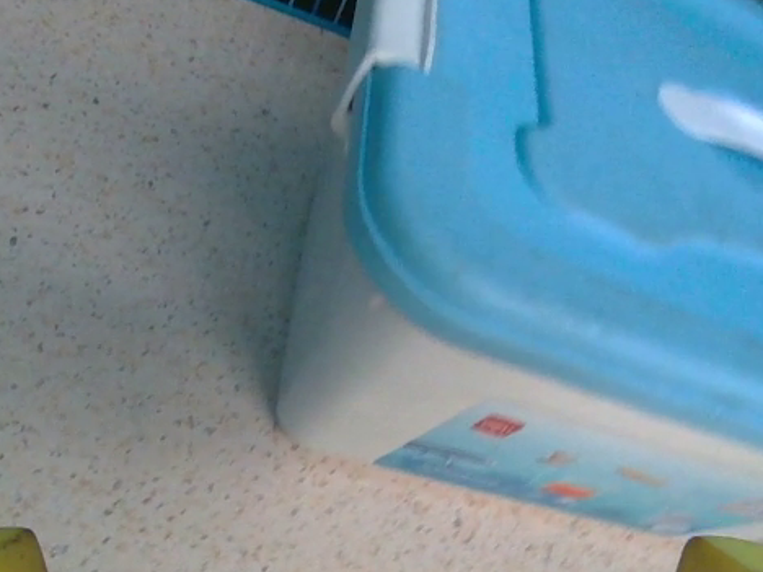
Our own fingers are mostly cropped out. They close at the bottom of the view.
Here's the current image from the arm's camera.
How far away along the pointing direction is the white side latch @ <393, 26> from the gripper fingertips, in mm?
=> Approximately 139 mm.
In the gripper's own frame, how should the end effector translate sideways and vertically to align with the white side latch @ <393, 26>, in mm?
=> Right: 9 mm, then up: 70 mm.
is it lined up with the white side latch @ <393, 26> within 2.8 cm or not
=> No.
